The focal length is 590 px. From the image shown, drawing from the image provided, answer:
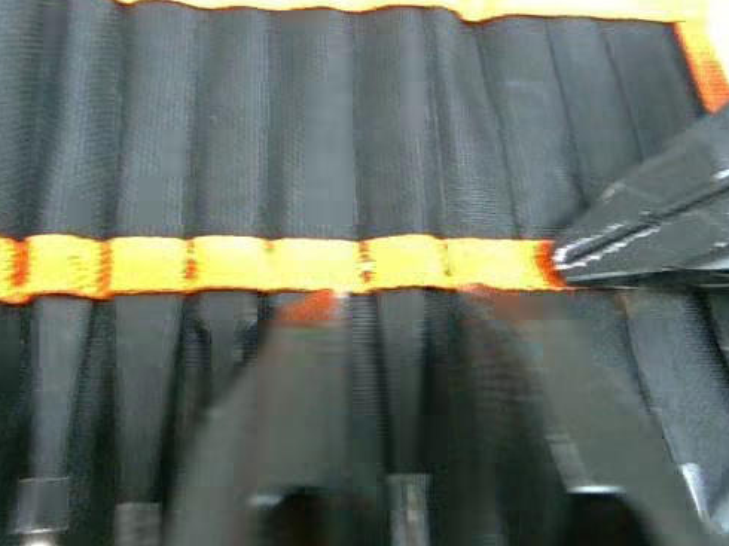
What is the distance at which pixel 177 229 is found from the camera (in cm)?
10.3

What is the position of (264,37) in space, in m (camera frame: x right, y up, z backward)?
(-0.022, 0.051, -0.124)

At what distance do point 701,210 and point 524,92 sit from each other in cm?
4.6

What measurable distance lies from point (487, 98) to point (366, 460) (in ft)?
0.26

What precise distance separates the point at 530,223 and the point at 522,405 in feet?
0.17

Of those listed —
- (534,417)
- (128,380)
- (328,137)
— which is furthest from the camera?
(328,137)

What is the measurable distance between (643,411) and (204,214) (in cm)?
8.2

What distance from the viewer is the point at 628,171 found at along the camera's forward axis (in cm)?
12.4

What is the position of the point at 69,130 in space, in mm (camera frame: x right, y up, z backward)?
(-54, 26, -105)

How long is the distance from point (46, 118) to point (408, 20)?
0.255ft

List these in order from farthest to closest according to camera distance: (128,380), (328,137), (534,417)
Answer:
(328,137) → (128,380) → (534,417)

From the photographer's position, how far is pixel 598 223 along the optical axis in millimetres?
110

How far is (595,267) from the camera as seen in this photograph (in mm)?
109

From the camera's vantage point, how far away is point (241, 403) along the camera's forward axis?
0.07 meters

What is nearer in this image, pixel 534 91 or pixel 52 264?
pixel 52 264

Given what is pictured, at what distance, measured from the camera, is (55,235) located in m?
0.10

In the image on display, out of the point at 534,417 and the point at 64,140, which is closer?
the point at 534,417

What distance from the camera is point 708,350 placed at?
11.1cm

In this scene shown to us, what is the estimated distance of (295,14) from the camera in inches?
5.03

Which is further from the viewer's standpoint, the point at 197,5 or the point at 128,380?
the point at 197,5

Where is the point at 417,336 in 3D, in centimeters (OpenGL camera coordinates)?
(0.8, -1.0, -9.1)

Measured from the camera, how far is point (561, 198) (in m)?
0.12

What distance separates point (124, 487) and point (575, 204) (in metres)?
0.10
